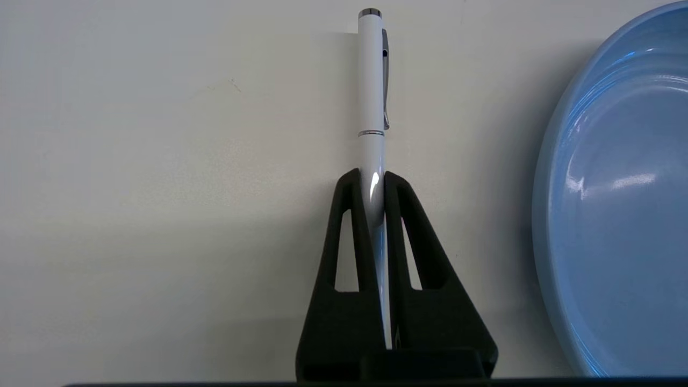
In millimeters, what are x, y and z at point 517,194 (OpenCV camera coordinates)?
(74, -2, 152)

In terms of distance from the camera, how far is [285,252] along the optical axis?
0.127 m

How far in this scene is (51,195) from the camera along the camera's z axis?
0.369 feet

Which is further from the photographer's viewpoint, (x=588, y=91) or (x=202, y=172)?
(x=588, y=91)

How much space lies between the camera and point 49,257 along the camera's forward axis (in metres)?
0.111

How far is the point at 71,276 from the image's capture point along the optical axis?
0.111m

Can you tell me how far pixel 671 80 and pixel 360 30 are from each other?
0.521ft

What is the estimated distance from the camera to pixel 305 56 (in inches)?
5.39

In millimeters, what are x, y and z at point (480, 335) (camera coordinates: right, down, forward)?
(26, 27, 69)

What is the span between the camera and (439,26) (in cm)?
15.2

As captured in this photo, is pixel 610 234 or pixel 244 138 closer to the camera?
pixel 244 138

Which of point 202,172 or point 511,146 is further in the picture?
point 511,146

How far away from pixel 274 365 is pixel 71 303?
0.069 m

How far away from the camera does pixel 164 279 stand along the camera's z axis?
0.117 meters

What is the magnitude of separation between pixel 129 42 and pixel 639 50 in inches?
8.32

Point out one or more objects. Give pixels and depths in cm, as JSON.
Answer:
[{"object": "pen", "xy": [371, 107], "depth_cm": 11.9}]

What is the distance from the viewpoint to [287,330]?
12.5 centimetres
